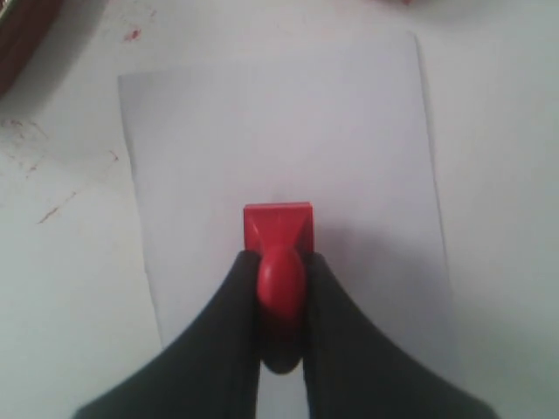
The additional distance from the camera to the white paper at (289, 139), beyond the red stamp at (278, 229), is 0.045 m.
The camera is separated from the spot at pixel (50, 387) by 0.161 m.
The 3D distance between the white paper at (289, 139) and the red stamp at (278, 229) comes to 0.054 m.
